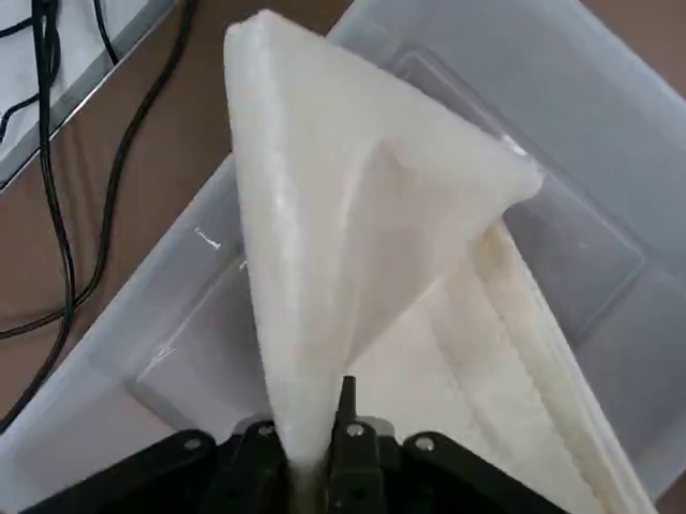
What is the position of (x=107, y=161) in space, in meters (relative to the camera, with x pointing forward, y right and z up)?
(0.268, -0.154, 0.066)

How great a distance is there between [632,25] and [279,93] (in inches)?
10.15

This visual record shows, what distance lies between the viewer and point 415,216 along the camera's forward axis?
7.42 inches

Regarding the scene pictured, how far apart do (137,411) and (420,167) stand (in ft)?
0.787

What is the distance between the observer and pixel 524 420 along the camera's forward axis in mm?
221

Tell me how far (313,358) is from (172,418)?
0.203 metres

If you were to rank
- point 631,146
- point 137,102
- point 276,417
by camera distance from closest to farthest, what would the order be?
point 276,417 < point 631,146 < point 137,102

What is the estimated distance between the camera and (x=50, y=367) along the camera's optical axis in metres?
0.278

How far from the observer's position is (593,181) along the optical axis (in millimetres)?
257

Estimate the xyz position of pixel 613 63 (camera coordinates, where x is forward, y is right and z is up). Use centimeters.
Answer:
(18.0, 11.7, 8.7)

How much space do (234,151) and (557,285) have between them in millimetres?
232

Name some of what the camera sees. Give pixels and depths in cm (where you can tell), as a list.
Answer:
- clear plastic box (600, 130)
- cream-colored tablecloth (354, 236): 15.0 cm

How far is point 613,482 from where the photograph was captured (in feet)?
0.620

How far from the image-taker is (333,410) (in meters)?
0.130

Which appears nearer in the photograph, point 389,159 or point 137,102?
point 389,159

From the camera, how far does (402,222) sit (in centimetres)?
18.5

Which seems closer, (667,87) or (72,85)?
(667,87)

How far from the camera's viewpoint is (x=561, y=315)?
279 millimetres
